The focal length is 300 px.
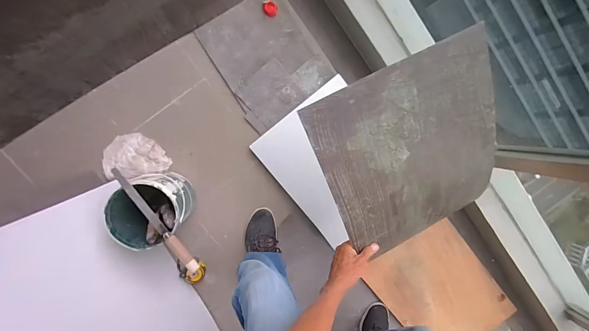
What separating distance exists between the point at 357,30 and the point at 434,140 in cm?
45.0

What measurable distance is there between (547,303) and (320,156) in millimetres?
972

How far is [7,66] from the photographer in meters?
0.739

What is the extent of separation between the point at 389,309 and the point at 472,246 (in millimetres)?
353

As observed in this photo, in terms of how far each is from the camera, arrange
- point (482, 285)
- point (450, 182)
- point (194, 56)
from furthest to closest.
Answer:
point (482, 285)
point (194, 56)
point (450, 182)

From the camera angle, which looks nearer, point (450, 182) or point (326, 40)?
point (450, 182)

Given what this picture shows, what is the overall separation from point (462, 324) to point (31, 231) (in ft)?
4.208

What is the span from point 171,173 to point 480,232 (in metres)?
0.974

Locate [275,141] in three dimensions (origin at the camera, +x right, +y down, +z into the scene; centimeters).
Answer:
(-5.6, -7.4, 93.1)

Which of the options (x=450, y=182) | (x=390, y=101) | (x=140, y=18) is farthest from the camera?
(x=140, y=18)

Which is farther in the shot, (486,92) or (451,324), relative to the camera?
(451,324)

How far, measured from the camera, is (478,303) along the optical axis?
3.350ft

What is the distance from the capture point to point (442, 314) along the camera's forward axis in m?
1.021

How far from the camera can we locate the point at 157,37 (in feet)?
2.838

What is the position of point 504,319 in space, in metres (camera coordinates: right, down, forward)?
(0.734, 0.537, 1.028)

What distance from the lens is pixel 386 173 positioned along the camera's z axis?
54.4 cm

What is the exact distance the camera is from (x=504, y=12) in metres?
0.765

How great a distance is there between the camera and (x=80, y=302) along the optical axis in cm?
71.1

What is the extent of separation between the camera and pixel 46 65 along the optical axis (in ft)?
2.567

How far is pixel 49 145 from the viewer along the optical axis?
0.886 meters

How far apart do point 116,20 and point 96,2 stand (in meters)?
0.058

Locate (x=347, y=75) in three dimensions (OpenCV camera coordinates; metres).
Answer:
(0.173, -0.290, 0.968)

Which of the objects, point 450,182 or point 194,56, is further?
point 194,56
